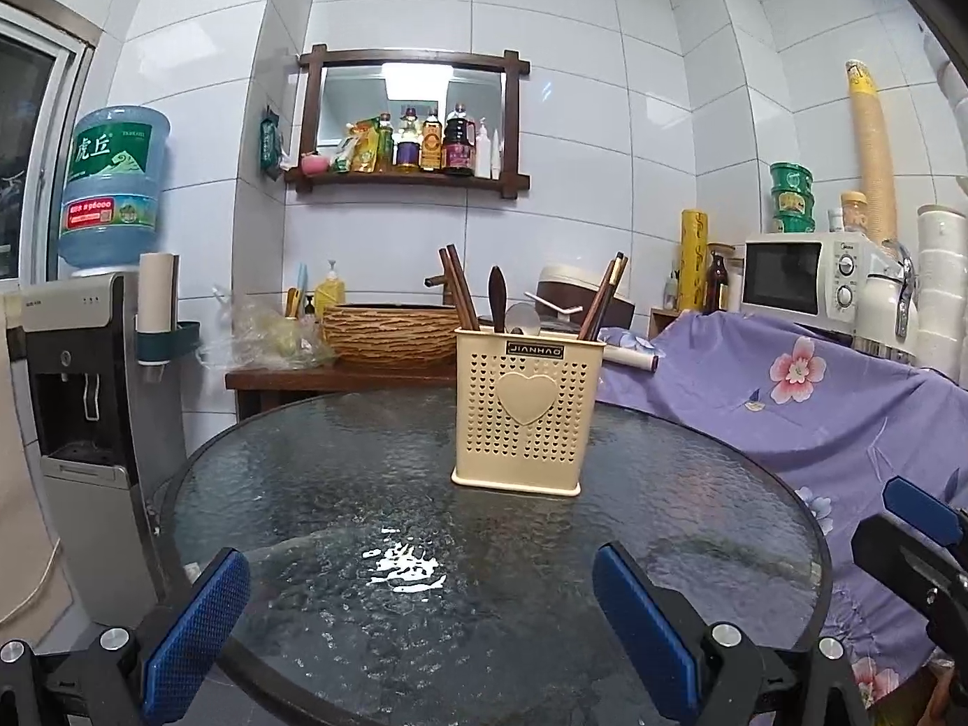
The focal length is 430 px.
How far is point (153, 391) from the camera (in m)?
0.860
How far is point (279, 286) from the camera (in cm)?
129.5
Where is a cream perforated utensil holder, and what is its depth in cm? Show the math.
Position in the image: (526, 391)
Opposite edges: (457, 405), (591, 418)
Apparent span = √((591 − 457)² + (418 − 405)²) = 135 px
True span ≈ 13.0 cm
Distance from the camera = focal length × true span ÷ apparent span = 430 × 13.0 ÷ 135 = 41.4 cm
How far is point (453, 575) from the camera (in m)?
0.294
